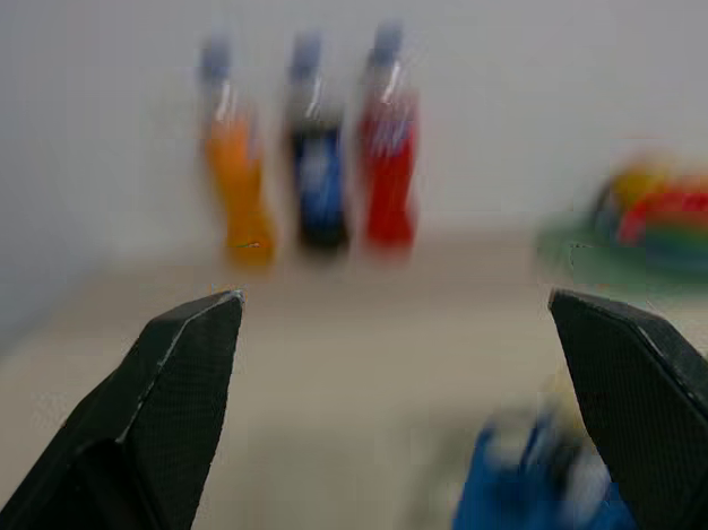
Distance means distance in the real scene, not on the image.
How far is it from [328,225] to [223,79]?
0.200m

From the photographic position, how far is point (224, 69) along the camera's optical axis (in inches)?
19.44

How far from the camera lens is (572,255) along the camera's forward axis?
0.546 metres

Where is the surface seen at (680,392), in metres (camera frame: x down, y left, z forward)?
(0.018, -0.046, 0.062)

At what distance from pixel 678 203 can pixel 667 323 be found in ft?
1.817

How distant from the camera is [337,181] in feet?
1.748

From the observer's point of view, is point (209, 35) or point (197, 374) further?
point (209, 35)

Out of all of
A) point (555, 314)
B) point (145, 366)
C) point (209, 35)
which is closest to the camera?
point (145, 366)

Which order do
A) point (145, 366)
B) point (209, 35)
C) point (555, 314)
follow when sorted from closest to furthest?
point (145, 366) < point (555, 314) < point (209, 35)

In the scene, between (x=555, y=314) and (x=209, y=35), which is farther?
(x=209, y=35)

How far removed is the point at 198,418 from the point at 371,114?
471mm

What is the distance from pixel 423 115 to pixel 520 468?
0.417 m

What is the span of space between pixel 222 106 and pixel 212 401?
0.473 meters

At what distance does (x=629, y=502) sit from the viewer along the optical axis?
0.074m

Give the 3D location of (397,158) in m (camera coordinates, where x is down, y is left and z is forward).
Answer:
(-0.122, -0.050, 0.519)

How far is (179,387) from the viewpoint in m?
0.071

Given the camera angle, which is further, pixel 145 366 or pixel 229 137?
pixel 229 137

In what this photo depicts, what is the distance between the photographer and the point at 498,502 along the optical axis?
22.4 cm

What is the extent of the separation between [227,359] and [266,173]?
19.30 inches

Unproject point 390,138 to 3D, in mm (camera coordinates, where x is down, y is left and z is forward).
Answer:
(-141, -41, 503)

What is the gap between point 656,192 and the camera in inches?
21.32

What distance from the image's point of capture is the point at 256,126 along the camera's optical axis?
526 millimetres

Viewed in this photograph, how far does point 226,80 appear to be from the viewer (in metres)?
0.498
